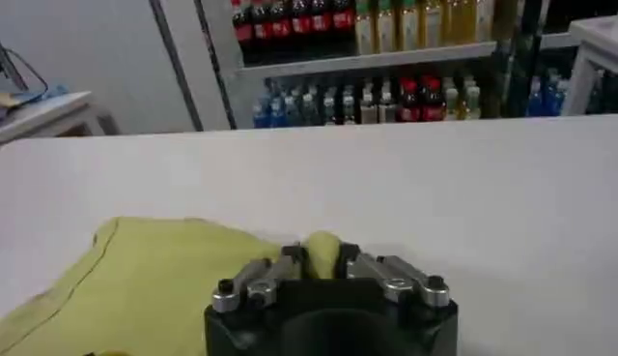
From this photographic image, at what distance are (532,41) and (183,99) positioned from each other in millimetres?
1811

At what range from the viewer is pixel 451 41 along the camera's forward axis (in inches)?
38.98

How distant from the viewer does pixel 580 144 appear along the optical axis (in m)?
0.323

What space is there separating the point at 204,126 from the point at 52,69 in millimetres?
1099

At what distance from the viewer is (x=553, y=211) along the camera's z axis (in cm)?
25.8

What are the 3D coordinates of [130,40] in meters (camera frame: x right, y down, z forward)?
(-1.070, -0.842, 1.850)

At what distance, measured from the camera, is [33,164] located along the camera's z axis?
1.764 ft

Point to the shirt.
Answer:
(146, 285)

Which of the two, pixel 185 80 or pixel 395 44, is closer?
pixel 395 44

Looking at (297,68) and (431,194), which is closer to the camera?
(431,194)

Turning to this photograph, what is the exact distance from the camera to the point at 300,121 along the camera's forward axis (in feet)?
3.985

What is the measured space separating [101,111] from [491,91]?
2374 mm

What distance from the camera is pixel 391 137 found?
1.342ft

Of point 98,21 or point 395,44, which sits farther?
point 98,21

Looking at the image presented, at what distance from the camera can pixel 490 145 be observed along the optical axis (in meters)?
0.352

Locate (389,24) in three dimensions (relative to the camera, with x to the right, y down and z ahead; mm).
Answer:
(249, -498, 993)

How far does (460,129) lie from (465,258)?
21.2 cm

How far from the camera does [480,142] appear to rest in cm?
36.1
